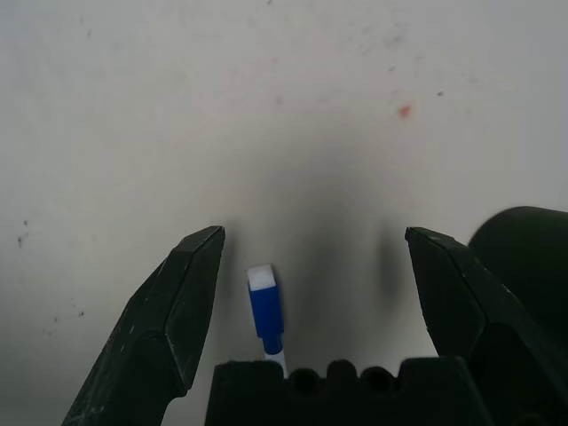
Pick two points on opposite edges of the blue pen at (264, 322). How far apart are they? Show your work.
Physical size ≈ 1.3 cm
Edge pixels: (255, 324), (282, 319)
Size in the image = √((282 - 255)² + (324 - 319)²) = 27 px
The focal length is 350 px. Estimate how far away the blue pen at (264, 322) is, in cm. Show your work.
Distance = focal length × physical size / size in the image = 350 × 1.3 / 27 = 16.9 cm
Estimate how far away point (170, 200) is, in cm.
15.2
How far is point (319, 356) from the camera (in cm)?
18.6
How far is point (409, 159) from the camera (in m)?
0.17
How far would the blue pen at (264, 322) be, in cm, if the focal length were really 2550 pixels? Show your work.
Distance = focal length × physical size / size in the image = 2550 × 1.3 / 27 = 122.8 cm
